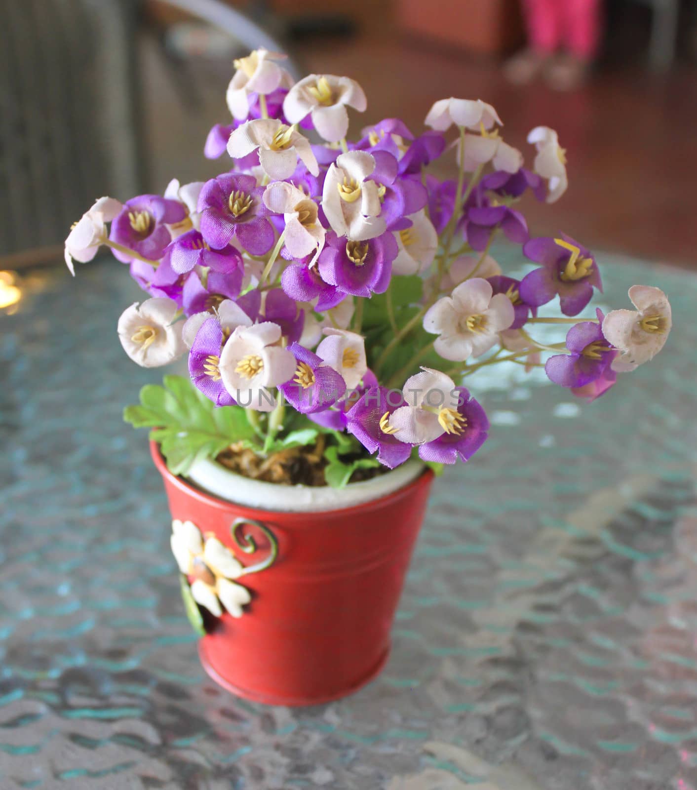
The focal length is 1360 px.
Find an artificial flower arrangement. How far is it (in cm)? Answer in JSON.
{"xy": [350, 287], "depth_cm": 43.7}
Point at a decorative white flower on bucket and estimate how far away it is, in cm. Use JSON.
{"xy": [209, 570], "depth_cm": 52.9}
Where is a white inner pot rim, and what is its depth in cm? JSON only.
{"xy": [296, 493], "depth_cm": 50.2}
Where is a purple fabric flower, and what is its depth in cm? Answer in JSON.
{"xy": [209, 363], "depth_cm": 44.9}
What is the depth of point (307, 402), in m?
0.443
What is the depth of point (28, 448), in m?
0.671
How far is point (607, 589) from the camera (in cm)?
60.2
